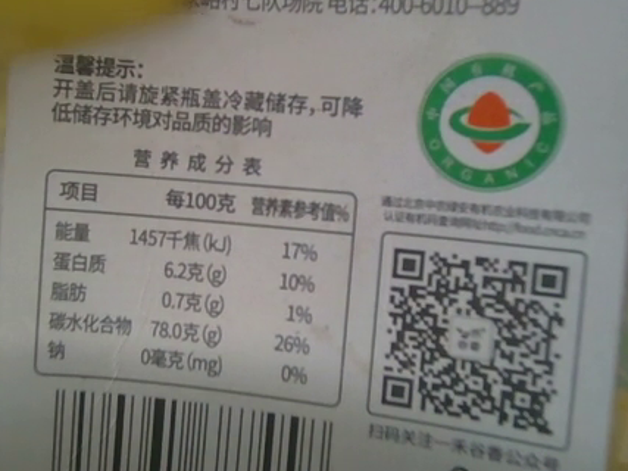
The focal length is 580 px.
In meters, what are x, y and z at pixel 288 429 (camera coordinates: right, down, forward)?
(-0.003, 0.019, 0.057)

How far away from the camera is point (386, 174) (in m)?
0.052

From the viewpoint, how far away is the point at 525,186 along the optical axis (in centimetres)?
5.2

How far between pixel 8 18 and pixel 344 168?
31mm

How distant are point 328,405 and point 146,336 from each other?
1.9 cm

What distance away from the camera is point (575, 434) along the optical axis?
0.176 feet

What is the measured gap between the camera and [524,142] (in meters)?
0.052

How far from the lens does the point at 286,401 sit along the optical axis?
0.186 feet

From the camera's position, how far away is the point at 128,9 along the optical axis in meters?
0.049

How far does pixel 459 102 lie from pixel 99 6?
0.107 feet

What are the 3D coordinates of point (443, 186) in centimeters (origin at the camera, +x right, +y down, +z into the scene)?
(1.1, -0.4, 5.2)

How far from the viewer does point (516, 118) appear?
51 mm

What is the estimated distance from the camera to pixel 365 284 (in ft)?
0.176

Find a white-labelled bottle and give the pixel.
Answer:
[353, 206]

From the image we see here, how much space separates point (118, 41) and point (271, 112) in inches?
0.68
